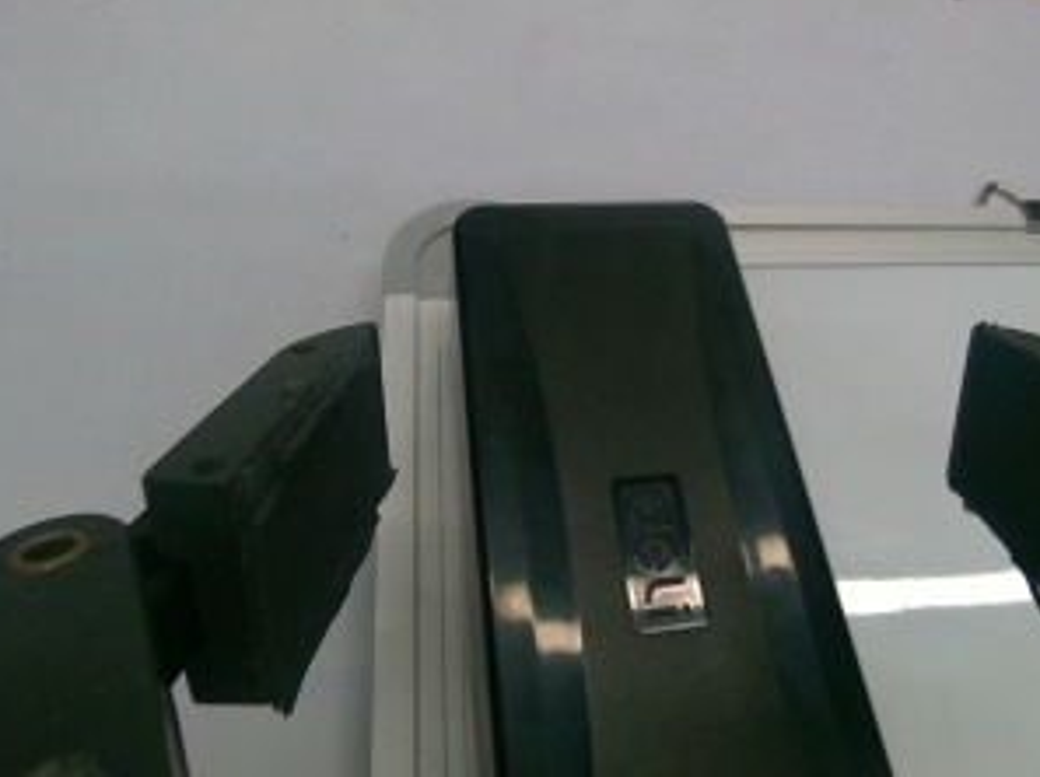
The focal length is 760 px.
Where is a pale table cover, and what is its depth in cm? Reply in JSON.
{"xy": [113, 162], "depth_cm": 17.5}
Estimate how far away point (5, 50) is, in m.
0.189
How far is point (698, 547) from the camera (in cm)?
10.6
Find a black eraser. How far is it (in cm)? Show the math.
Location: (646, 516)
Edge pixels: (474, 504), (799, 481)
Size in the image = √((799 - 474)² + (504 - 481)²) = 326 px
Actual size ≈ 4.8 cm
Distance = focal length · actual size / size in the image = 760 · 4.8 / 326 = 11.2 cm
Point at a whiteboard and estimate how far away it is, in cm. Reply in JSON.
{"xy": [936, 411], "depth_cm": 15.9}
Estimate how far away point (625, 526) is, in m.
0.106
